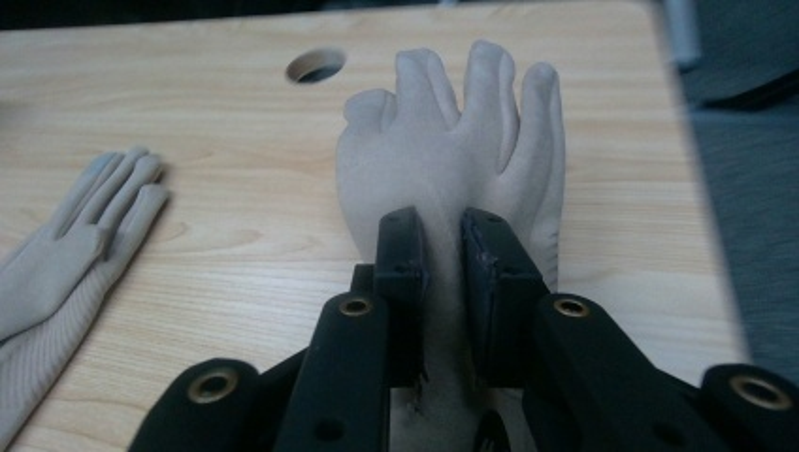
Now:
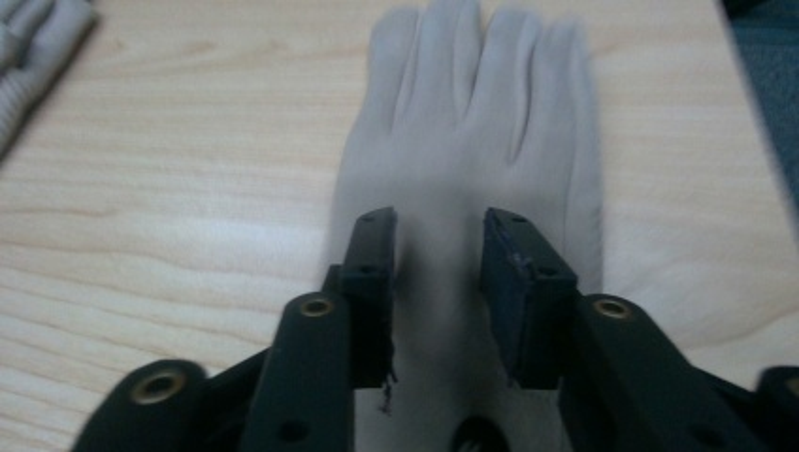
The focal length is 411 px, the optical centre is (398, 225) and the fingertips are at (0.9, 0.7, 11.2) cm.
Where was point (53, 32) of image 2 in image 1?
[134, 220]
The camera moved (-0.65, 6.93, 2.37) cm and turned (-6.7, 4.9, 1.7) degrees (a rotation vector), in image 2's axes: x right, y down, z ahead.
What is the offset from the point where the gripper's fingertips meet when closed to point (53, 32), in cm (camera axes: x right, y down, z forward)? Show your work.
In image 1: (134, 220)
Lens distortion: small
Without the rotation = (134, 220) rotated by (6.7, -4.9, -1.7) degrees = (78, 179)
Shift in y = 179 - 32 = 147 px
Pixels from centre = 179 - 225 = -46 px
Depth = (focal length * move down - pixels from centre * move ahead) / shift = (411 * 6.93 - (-46) * 2.37) / 147 = (2848.23 - (-109.02)) / 147 = 2957.25 / 147 = 20.1 cm
Right of the camera = (x - centre x) * depth / focal length = (53 - 398) * 20.1 / 411 = -16.9 cm
Down from the camera = (y - centre y) * depth / focal length = (32 - 225) * 20.1 / 411 = -9.4 cm
Offset = (right, down, depth) - fingertips = (-16.9, -9.4, 20.1) - (0.9, 0.7, 11.2) = (-17.8, -10.1, 8.9) cm
Would the fingertips close on that exact spot? no
